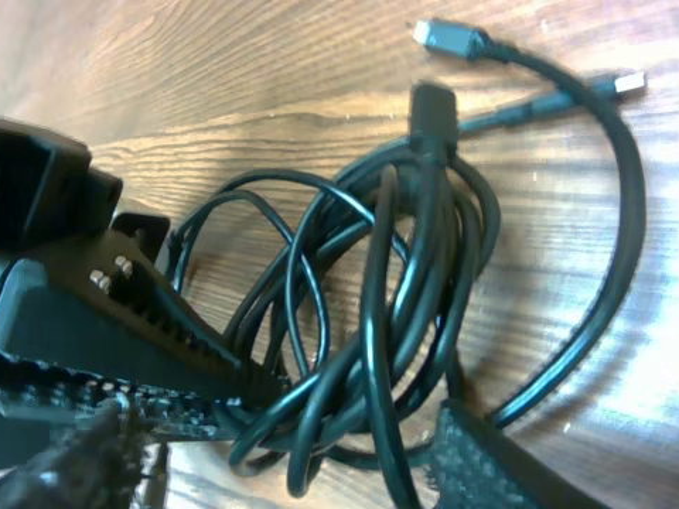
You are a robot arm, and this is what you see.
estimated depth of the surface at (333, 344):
19 centimeters
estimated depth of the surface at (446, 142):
12 centimeters
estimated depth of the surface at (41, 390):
10 centimeters
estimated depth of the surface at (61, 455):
6 centimeters
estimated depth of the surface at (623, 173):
13 centimeters
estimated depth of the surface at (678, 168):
13 centimeters
